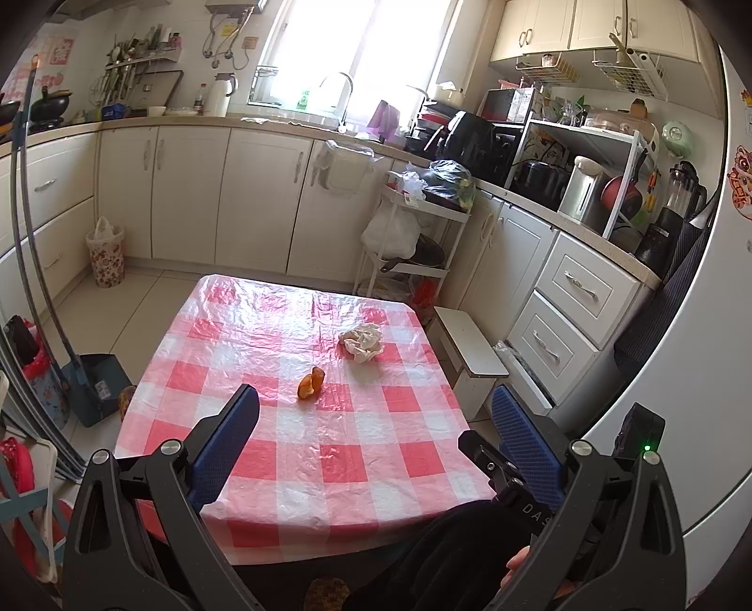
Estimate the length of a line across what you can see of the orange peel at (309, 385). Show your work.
Physical size ≈ 5.5 cm
Edges: (297, 398), (324, 371)
Size in the image = √((324 - 297)² + (398 - 371)²) = 38 px
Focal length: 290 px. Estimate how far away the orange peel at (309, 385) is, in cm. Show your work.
Depth = focal length × physical size / size in the image = 290 × 5.5 / 38 = 42.0 cm
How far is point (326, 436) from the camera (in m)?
0.346
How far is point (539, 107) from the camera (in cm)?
105.9
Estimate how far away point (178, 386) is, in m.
0.322
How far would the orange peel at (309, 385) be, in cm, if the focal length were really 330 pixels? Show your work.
Depth = focal length × physical size / size in the image = 330 × 5.5 / 38 = 47.8 cm
